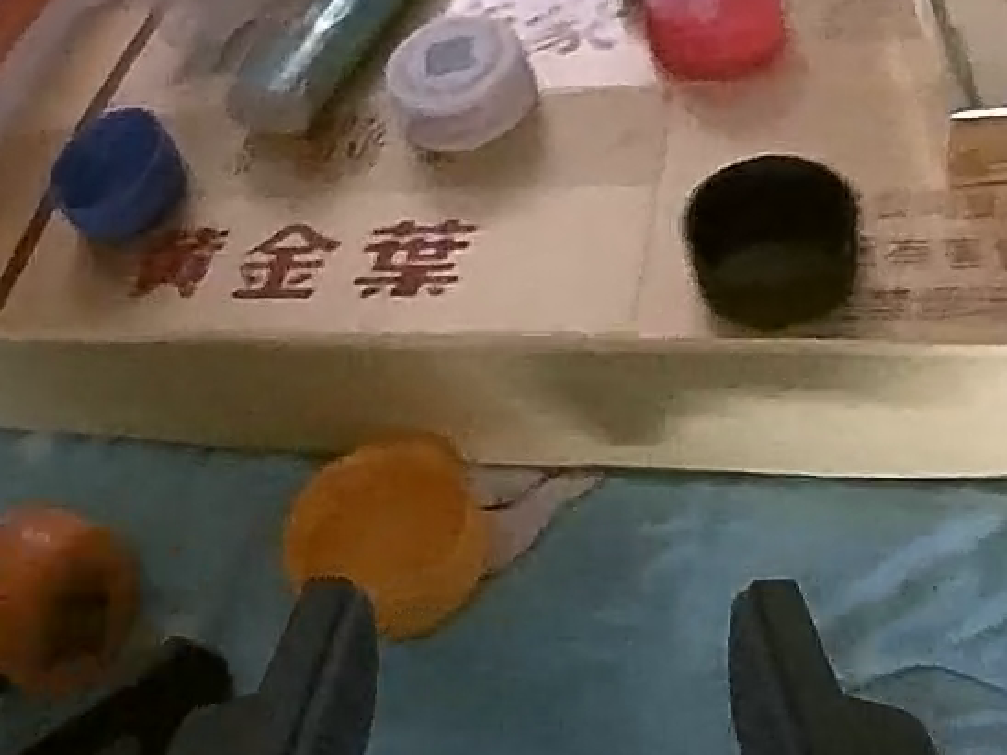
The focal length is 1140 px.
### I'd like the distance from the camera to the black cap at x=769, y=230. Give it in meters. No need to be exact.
0.19

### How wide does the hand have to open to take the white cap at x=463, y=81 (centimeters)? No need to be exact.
3

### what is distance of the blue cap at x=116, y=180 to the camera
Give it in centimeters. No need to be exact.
23

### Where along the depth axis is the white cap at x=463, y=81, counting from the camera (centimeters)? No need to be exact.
22

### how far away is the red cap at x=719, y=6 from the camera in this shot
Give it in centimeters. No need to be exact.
22

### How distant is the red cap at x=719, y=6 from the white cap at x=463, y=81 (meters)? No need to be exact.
0.05

